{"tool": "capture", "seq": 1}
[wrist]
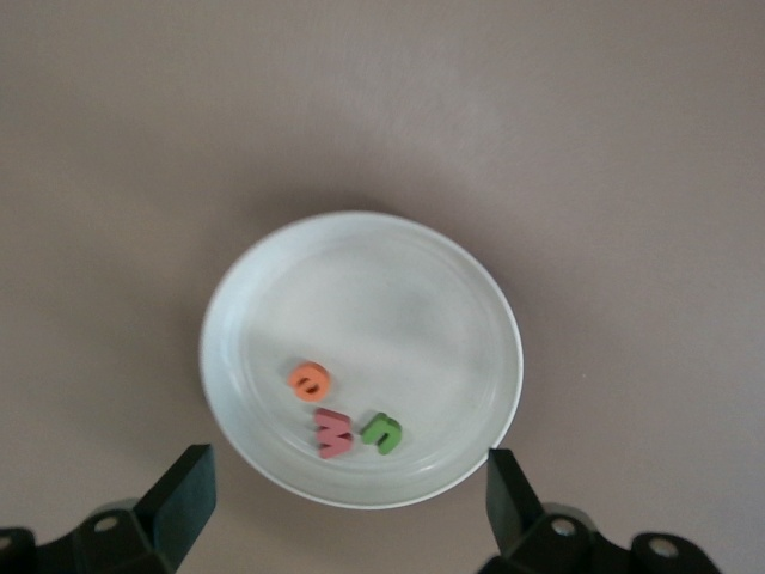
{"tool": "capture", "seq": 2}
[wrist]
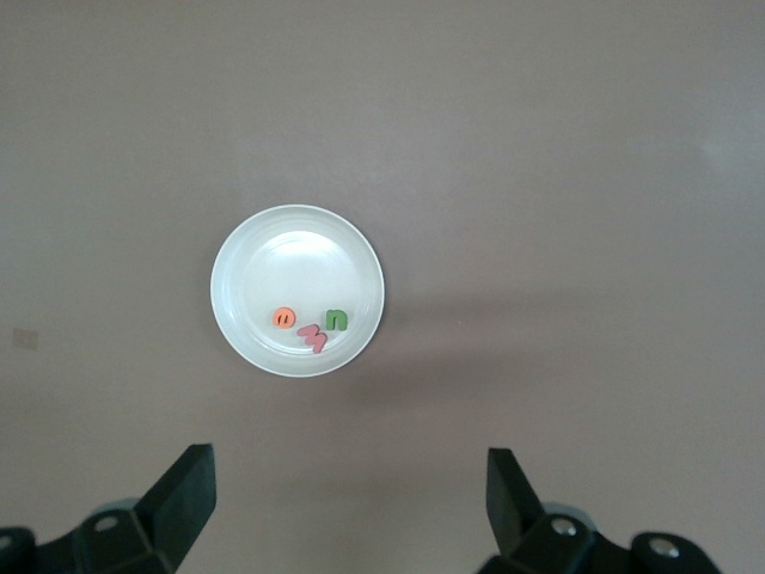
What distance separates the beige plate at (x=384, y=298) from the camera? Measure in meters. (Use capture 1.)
~0.294 meters.
